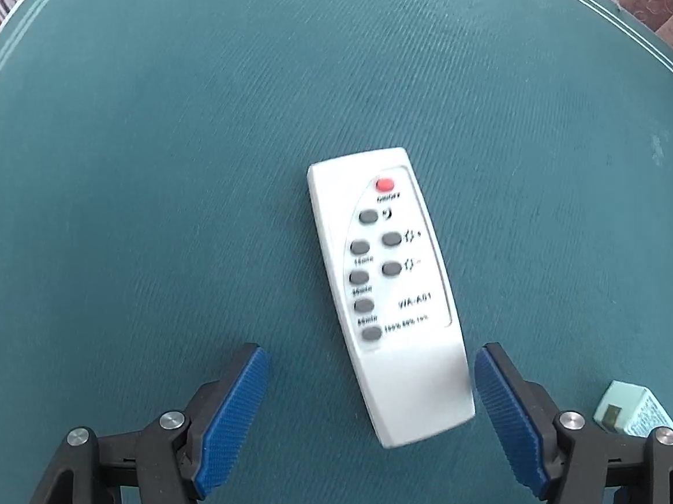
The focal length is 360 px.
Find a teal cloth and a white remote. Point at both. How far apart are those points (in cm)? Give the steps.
Teal cloth: pixel (116, 226), depth ≈ 13.0 cm
White remote: pixel (385, 270), depth ≈ 12.6 cm
Gap across the image ≈ 11.9 cm
Depth gap = 13.0 − 12.6 = 0.4 cm
Total distance = √(gap across the image² + depth gap²) = √(11.9² + 0.4²) = 11.9 cm
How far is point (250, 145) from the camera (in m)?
0.14
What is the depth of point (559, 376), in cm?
14.9
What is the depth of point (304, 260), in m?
0.14
